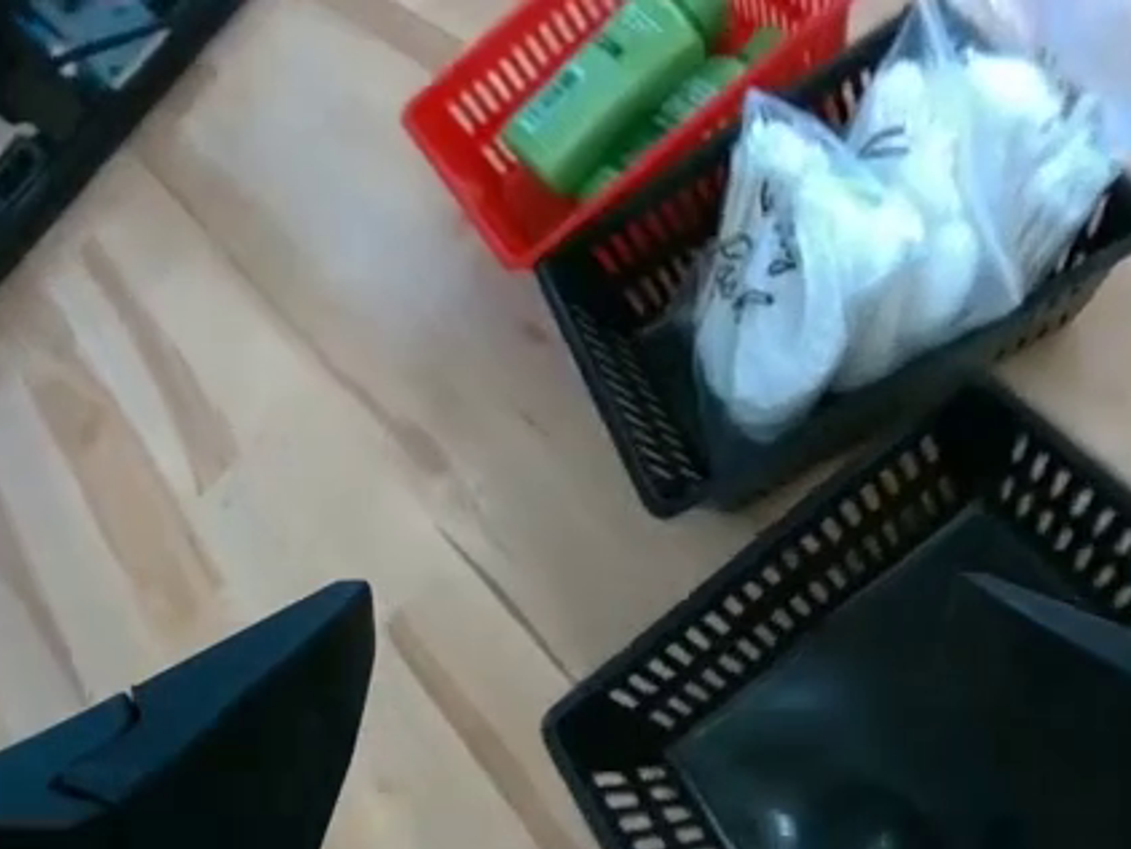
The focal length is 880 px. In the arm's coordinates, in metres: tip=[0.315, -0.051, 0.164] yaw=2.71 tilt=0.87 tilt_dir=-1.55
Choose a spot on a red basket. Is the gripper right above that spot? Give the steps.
Red basket: at (456, 116)
Going straight down, the gripper lands at: (911, 752)
Offset right in the image ≈ -0.141 m
Offset up in the image ≈ 0.254 m
Image right, in the arm's axes = (cos(yaw), sin(yaw)) = (cos(2.71), sin(2.71)) = (-0.908, 0.418)
Image up, in the arm's axes = (-sin(yaw), cos(yaw)) = (-0.418, -0.908)
Move = offset right × image right + offset up × image up = -0.141 × (-0.908, 0.418) + 0.254 × (-0.418, -0.908) = (0.022, -0.290) m
New position = tip + move = (0.315, -0.051) + (0.022, -0.290) = (0.337, -0.341) m
Distance to move = √(0.022² + (-0.290)²) = 0.291 m
Lined up (within 0.02 m)? 0.291 ≥ 0.02, so no
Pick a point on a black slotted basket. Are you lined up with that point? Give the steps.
Black slotted basket: at (612, 277)
Going straight down, the gripper lands at: (911, 752)
Offset right in the image ≈ -0.076 m
Offset up in the image ≈ 0.162 m
Image right, in the arm's axes = (cos(yaw), sin(yaw)) = (cos(2.71), sin(2.71)) = (-0.908, 0.418)
Image up, in the arm's axes = (-sin(yaw), cos(yaw)) = (-0.418, -0.908)
Move = offset right × image right + offset up × image up = -0.076 × (-0.908, 0.418) + 0.162 × (-0.418, -0.908) = (0.001, -0.179) m
New position = tip + move = (0.315, -0.051) + (0.001, -0.179) = (0.316, -0.230) m
Distance to move = √(0.001² + (-0.179)²) = 0.179 m
Lined up (within 0.02 m)? 0.179 ≥ 0.02, so no
